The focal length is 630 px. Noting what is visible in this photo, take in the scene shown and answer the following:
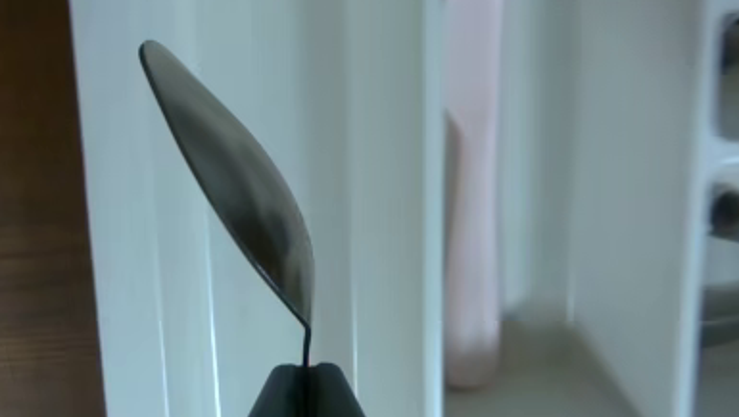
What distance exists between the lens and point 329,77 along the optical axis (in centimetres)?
20.9

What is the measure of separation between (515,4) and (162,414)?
0.571 ft

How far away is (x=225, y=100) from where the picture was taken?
0.667 feet

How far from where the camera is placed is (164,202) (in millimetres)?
174

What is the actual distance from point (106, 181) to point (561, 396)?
170mm

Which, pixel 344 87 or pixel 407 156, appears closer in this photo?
pixel 407 156

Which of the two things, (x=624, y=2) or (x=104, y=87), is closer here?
(x=104, y=87)

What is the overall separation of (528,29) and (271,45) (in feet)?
0.30

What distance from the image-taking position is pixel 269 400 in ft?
0.26

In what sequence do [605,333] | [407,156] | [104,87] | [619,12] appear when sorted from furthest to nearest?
[605,333] > [619,12] > [407,156] > [104,87]

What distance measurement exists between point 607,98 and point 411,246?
0.285 ft

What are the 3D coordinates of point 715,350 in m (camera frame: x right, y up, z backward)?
(0.132, -0.054, -0.253)

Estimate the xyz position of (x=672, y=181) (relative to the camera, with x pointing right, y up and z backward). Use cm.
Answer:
(9.1, 0.8, -19.6)

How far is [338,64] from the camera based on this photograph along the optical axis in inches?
8.23

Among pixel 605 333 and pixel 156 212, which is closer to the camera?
pixel 156 212

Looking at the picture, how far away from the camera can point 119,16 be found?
150mm

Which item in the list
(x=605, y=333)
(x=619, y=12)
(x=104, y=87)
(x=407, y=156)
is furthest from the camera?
(x=605, y=333)

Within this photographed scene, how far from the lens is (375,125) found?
20.1 centimetres

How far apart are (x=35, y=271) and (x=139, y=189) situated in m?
0.07

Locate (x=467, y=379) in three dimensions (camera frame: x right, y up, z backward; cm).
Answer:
(3.5, -6.1, -23.2)

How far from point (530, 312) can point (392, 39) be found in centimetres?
11.7

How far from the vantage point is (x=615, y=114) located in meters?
0.21

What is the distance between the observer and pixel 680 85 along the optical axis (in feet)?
0.62
